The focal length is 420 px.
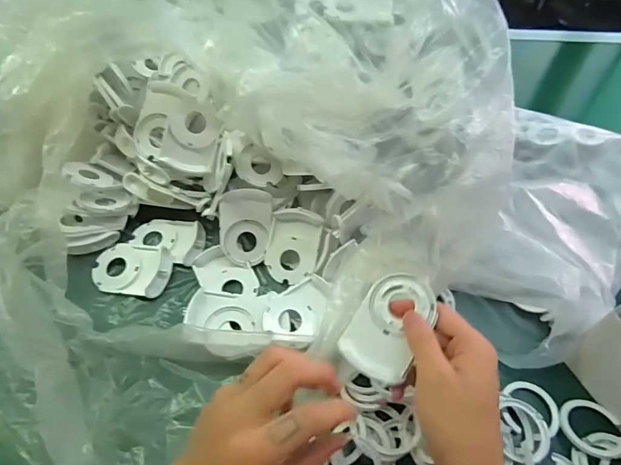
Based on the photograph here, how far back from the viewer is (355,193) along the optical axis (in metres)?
0.419

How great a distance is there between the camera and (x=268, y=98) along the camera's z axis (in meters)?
0.384

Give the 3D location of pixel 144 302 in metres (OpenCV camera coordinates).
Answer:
(-0.178, 0.074, 0.451)

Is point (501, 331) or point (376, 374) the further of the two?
point (501, 331)

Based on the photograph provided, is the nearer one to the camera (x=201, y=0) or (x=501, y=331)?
(x=501, y=331)

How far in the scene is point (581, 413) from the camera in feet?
1.259

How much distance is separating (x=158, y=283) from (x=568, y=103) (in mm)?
2677

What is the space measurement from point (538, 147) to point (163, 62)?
18.28 inches

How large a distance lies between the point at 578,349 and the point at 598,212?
147 mm

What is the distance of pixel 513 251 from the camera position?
0.400 metres

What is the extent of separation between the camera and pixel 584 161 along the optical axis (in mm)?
495

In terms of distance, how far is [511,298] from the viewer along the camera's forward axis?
0.396 meters

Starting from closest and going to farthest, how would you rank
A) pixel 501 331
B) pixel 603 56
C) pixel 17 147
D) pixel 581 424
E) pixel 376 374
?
pixel 376 374 → pixel 581 424 → pixel 501 331 → pixel 17 147 → pixel 603 56

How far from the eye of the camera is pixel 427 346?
300 millimetres

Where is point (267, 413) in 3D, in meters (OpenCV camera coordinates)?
(-0.026, 0.109, 0.253)

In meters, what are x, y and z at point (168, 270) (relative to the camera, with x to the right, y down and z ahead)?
(-0.159, 0.042, 0.470)

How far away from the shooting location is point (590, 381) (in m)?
0.395

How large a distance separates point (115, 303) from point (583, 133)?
22.30 inches

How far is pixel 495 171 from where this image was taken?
386 mm

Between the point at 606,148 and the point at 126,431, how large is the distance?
586mm

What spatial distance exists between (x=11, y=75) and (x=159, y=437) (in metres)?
0.380

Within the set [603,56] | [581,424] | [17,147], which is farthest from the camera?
[603,56]

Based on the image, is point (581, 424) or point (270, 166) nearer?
point (581, 424)
